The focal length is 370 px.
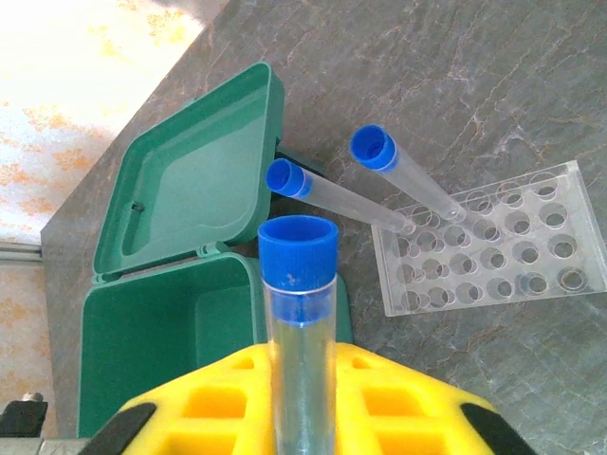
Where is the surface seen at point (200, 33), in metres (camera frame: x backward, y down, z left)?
(-0.506, -0.262, 0.147)

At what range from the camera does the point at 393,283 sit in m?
0.270

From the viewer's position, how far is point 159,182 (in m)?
0.397

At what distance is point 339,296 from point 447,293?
8.5 centimetres

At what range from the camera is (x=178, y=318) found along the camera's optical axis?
412 millimetres

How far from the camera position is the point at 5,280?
716 mm

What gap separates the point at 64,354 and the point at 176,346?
34.6cm

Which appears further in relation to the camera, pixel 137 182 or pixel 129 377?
pixel 137 182

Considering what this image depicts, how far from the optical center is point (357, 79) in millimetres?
346

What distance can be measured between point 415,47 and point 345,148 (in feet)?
0.339

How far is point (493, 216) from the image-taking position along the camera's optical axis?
10.14 inches

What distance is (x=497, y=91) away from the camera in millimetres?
273

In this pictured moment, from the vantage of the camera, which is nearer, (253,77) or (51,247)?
(253,77)

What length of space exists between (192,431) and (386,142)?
0.367ft

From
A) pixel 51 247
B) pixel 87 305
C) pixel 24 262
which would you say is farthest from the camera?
pixel 24 262

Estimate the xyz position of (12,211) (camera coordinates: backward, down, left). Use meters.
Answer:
(-0.665, -0.023, 0.534)

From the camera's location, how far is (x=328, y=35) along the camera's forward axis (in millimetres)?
374
